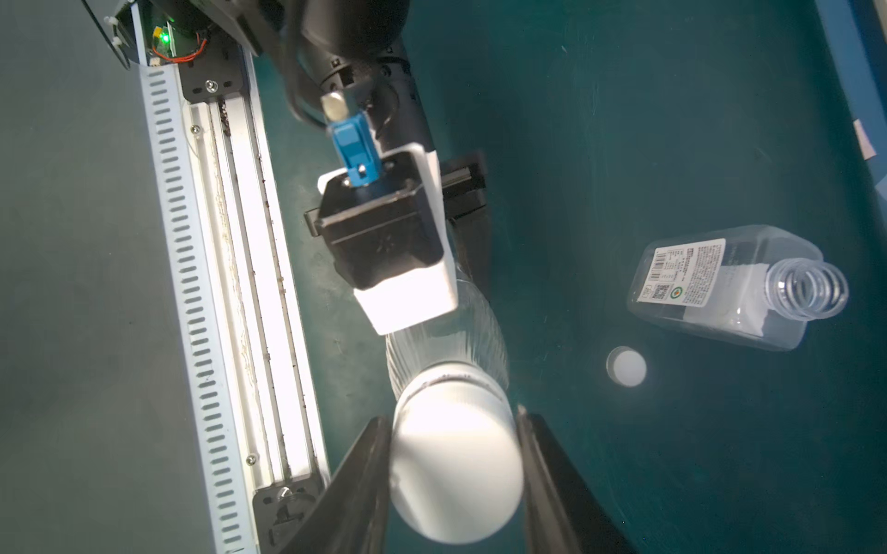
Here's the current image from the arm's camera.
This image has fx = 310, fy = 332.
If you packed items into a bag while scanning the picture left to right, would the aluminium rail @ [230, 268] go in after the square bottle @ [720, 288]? no
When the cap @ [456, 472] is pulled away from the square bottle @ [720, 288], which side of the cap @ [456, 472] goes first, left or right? left
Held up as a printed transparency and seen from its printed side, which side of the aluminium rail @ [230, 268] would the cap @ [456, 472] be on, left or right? right
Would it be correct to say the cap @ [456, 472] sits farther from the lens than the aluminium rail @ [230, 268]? no
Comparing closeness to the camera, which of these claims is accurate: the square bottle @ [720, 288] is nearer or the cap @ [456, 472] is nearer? the cap is nearer
